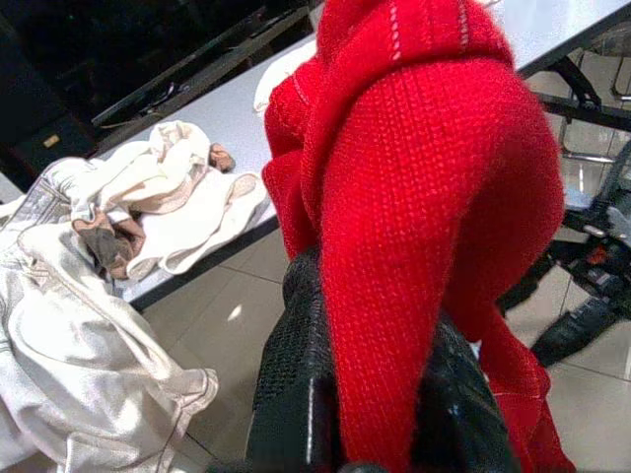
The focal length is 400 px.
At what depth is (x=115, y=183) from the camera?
45.1cm

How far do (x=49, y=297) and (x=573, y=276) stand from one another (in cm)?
45.6

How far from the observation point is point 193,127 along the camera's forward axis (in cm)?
59.5

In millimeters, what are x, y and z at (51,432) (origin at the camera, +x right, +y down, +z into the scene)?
(-227, 162, 334)

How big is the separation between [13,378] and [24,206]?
0.295 metres

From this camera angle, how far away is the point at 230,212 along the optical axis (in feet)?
1.391

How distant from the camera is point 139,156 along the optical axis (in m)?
0.500

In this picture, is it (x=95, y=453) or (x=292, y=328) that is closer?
(x=292, y=328)

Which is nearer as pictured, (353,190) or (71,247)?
(353,190)

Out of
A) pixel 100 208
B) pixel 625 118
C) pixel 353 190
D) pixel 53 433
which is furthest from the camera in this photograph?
pixel 625 118

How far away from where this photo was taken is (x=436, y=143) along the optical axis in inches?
2.09

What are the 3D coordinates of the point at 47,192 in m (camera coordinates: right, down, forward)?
(-0.360, -0.064, 0.520)

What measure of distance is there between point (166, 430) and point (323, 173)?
1.404ft

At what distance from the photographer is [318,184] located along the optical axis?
2.68 inches

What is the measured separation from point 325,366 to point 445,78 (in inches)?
1.78

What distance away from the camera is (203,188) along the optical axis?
1.544 ft

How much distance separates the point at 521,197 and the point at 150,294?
39.2 cm

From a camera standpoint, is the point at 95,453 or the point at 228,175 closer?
the point at 95,453

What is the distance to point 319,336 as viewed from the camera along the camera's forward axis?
6.4cm

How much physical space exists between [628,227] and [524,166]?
0.236 meters

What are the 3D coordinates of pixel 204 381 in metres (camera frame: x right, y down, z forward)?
(-0.111, 0.138, 0.385)

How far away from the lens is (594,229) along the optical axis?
0.822 feet

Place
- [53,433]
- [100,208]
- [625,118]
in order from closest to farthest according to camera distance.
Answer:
[53,433], [100,208], [625,118]
